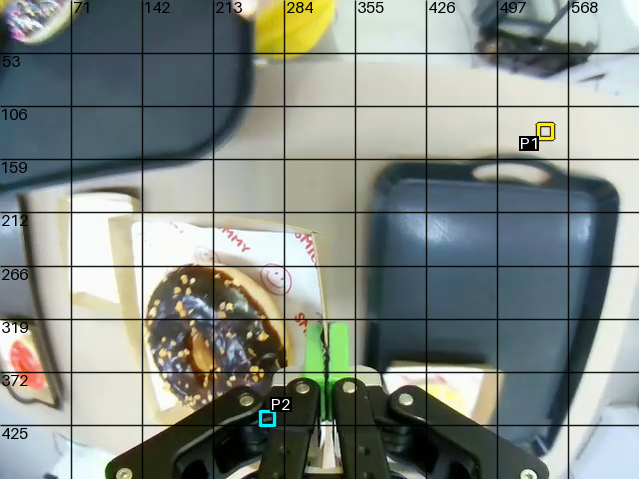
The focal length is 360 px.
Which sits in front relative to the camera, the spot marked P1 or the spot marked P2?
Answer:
spot marked P2
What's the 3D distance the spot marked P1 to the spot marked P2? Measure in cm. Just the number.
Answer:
38.6
